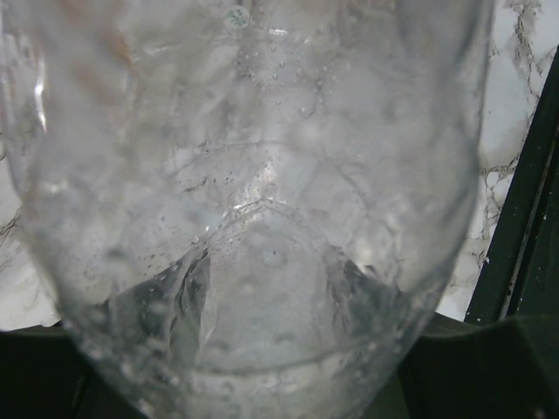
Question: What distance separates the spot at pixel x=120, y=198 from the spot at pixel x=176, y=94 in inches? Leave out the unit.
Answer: 4.1

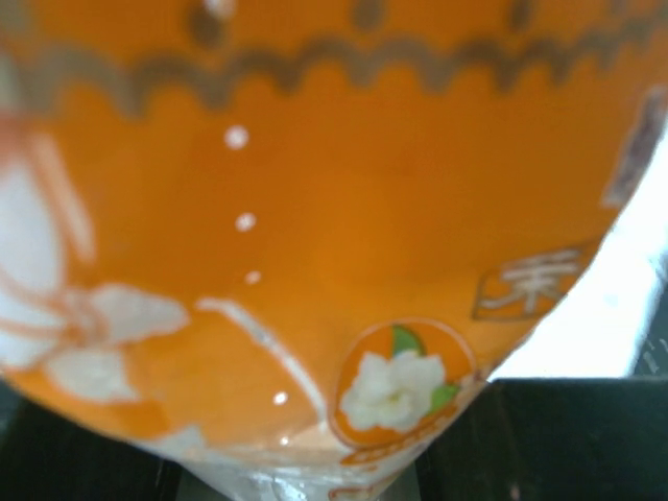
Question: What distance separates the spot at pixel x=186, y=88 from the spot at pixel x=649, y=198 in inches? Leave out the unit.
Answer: 10.8

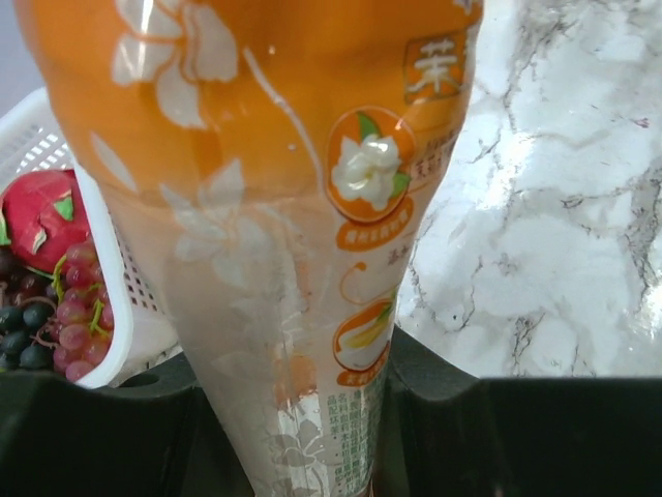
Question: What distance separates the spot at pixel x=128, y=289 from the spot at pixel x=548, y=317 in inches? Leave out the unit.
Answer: 11.7

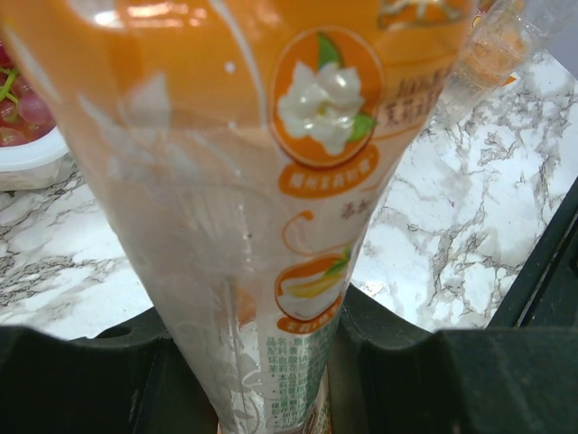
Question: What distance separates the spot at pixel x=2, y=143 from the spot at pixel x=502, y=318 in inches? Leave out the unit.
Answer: 17.8

